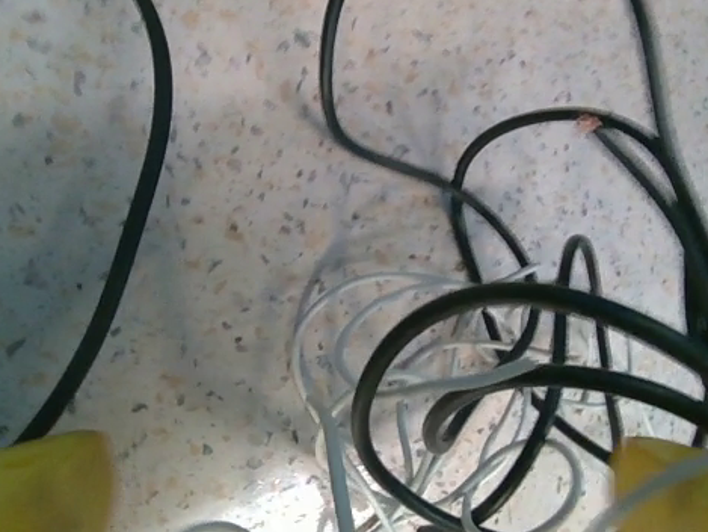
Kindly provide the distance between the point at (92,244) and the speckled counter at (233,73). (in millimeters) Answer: 50
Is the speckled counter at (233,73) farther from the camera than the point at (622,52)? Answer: No.
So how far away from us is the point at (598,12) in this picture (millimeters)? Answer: 215
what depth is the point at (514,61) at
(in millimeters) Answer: 186
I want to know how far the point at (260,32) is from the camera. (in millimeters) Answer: 137
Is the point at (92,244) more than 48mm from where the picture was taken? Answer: Yes.
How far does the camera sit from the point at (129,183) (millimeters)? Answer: 118
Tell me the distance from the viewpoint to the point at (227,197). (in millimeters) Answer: 130
